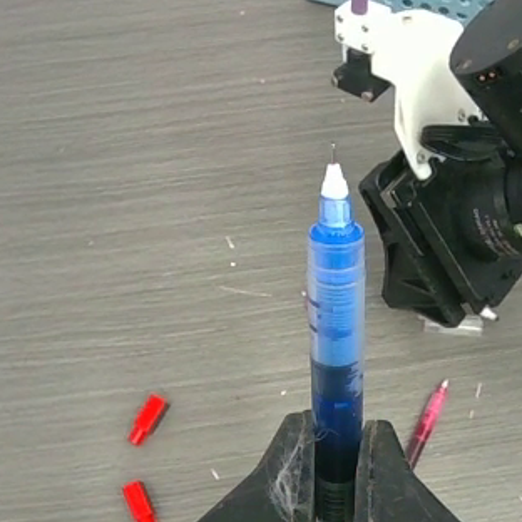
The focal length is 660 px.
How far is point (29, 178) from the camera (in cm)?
49.0
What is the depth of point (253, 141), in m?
0.502
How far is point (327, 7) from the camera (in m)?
0.544
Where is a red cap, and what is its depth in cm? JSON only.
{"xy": [149, 414], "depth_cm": 42.2}
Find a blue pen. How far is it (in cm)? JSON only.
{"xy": [335, 238], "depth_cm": 10.2}
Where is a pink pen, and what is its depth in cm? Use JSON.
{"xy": [435, 402], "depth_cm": 43.6}
